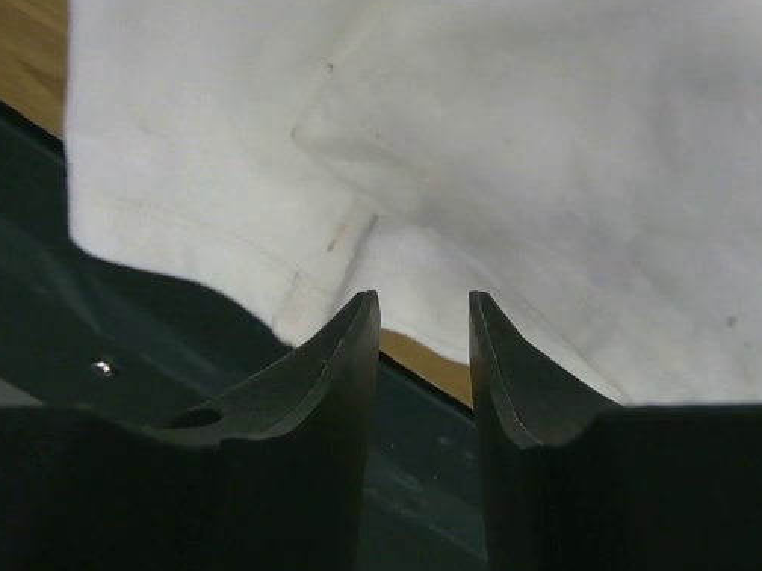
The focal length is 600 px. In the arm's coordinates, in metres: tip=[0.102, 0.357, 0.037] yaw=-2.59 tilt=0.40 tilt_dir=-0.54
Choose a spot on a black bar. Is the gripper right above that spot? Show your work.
Black bar: at (92, 301)
Going straight down, the gripper lands at: (442, 250)
Offset right in the picture ≈ -0.132 m
Offset up in the picture ≈ -0.037 m
Picture right, in the arm's axes = (cos(yaw), sin(yaw)) = (cos(-2.59), sin(-2.59)) = (-0.852, -0.524)
Picture up, in the arm's axes = (-sin(yaw), cos(yaw)) = (0.524, -0.852)
Move = offset right × picture right + offset up × picture up = -0.132 × (-0.852, -0.524) + (-0.037) × (0.524, -0.852) = (0.093, 0.101) m
Target = tip + move = (0.102, 0.357) + (0.093, 0.101) = (0.195, 0.458) m
Length of the move = √(0.093² + 0.101²) = 0.137 m
Lined up (within 0.02 m)? 0.137 ≥ 0.02, so no
